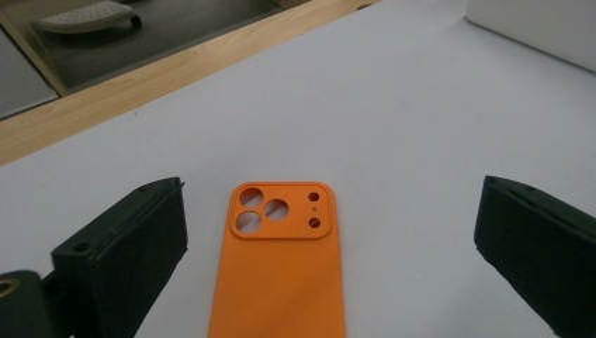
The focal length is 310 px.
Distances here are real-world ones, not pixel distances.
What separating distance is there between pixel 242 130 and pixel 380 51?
18.9 centimetres

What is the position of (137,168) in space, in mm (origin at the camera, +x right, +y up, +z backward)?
(-133, 1, -250)

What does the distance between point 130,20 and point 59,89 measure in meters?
0.594

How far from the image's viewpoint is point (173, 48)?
145.6cm

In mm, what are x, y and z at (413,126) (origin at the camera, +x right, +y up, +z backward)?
(104, 39, -275)

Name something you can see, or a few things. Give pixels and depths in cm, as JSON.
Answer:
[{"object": "flat orange plastic phone case", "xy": [281, 268], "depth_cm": 18.7}]

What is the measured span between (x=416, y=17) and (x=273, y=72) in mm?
212

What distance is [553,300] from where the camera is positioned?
0.060 meters

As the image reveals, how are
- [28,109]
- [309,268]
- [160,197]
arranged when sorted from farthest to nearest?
[28,109], [309,268], [160,197]

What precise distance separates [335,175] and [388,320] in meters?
0.109

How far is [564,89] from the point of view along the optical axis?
301mm

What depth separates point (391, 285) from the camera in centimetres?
19.1

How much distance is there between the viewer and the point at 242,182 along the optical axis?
24.0 centimetres

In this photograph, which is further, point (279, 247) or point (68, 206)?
point (68, 206)

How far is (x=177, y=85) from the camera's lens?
0.346 m

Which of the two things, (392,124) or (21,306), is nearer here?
(21,306)

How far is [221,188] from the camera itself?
0.780 ft

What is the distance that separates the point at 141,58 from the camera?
4.638ft
